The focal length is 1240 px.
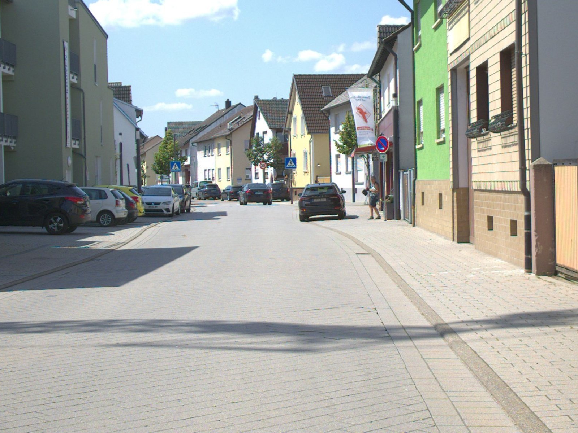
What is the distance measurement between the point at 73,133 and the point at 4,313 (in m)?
39.8

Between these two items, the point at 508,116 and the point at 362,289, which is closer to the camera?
the point at 362,289

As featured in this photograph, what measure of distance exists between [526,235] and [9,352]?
11.5 metres

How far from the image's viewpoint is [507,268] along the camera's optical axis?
19834 mm

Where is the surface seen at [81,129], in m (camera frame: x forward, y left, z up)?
(55.12, 9.26, 3.85)

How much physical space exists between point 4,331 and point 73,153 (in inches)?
1649

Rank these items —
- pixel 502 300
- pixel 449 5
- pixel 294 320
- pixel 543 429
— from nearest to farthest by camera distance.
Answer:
pixel 543 429
pixel 294 320
pixel 502 300
pixel 449 5

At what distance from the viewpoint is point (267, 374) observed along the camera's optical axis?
959 cm

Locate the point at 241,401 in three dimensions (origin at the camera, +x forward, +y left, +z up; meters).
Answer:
(8.37, 0.32, -1.24)

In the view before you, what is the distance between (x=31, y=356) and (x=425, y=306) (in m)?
5.77

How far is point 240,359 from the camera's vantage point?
1022 centimetres

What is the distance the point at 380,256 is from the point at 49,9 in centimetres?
3253

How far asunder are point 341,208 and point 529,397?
4001 centimetres

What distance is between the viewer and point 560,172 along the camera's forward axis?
17885 mm

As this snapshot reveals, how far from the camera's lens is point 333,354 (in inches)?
417

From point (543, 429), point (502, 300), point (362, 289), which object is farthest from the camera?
point (362, 289)

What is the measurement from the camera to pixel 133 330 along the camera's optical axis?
12.3 m

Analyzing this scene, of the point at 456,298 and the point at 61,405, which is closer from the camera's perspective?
the point at 61,405

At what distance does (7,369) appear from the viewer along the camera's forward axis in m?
9.92

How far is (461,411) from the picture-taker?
8062 mm

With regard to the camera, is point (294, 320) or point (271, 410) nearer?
point (271, 410)

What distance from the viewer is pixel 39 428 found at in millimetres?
7425

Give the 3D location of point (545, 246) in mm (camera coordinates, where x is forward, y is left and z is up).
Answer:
(17982, -3718, -442)
